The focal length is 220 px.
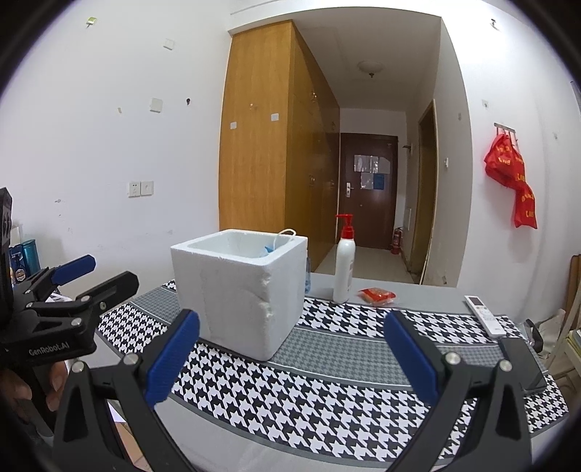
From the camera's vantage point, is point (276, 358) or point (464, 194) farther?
point (464, 194)

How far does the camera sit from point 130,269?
1.030 m

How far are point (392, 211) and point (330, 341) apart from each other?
3.755 metres

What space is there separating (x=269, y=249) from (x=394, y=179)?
3746 mm

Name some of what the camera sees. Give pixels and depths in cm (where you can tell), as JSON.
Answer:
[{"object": "small red packet", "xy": [376, 294], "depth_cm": 48.4}, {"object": "white pump bottle", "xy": [344, 271], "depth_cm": 47.0}, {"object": "dark phone", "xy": [523, 363]}, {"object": "white remote", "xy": [485, 314]}, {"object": "desk", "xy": [349, 367], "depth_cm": 29.4}]

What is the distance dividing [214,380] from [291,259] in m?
0.217

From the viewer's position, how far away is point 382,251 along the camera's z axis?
3.675 meters

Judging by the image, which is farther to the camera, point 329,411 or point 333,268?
point 333,268

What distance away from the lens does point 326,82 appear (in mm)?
2411

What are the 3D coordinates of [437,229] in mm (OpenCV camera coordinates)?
(1332, -163, 1698)

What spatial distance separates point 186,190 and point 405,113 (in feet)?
12.467

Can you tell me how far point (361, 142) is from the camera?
11.466ft

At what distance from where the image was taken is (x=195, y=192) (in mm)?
1475

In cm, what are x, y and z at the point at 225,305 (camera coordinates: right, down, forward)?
(-9.2, 8.2, 29.9)

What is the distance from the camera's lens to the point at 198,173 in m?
1.475

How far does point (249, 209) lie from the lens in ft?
5.511

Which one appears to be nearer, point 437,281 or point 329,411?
point 329,411

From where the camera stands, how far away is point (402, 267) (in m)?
2.923
